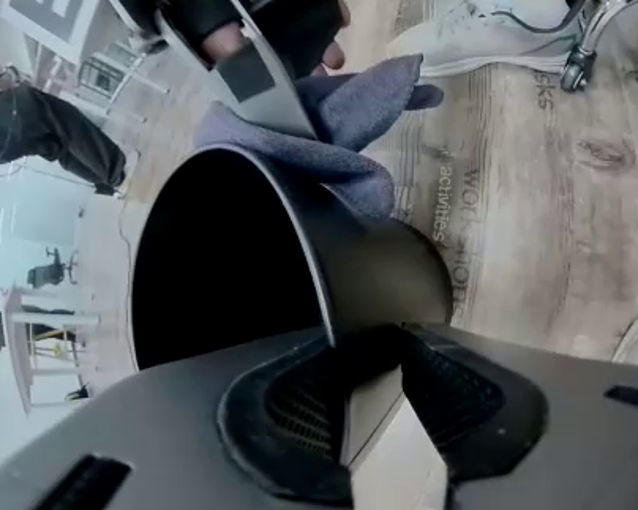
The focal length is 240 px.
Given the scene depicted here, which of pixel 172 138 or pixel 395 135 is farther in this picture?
pixel 172 138

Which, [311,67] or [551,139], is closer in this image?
[311,67]

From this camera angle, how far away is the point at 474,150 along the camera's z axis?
0.249 meters

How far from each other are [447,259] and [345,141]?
0.220m

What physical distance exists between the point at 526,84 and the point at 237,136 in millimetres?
379

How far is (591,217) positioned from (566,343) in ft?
0.508

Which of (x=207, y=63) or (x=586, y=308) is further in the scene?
(x=586, y=308)

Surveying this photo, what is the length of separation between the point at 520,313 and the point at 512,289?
0.100 feet

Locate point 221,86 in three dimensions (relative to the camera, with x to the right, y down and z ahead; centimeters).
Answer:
(-4.8, -7.3, 9.1)

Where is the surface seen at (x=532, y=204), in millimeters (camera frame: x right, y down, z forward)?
(251, -51, 207)

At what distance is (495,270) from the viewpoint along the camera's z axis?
23.7 centimetres

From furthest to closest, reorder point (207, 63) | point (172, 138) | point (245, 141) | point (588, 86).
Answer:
point (172, 138)
point (588, 86)
point (245, 141)
point (207, 63)

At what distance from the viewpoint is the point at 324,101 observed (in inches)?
4.45

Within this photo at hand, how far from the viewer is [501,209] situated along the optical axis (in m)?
0.231

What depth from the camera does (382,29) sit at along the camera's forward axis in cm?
33.7

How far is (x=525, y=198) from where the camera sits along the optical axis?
21.2cm

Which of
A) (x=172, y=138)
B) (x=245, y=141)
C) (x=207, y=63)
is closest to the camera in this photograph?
(x=207, y=63)

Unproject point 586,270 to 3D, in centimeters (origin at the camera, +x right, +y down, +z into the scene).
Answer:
(29.5, 3.6, 16.9)

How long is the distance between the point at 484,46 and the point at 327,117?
11.88 inches

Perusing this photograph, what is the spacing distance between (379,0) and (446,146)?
17.23 inches

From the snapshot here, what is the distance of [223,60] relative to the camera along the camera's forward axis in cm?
8.1

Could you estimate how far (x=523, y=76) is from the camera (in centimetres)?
19.6

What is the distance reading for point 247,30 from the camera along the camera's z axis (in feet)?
0.249
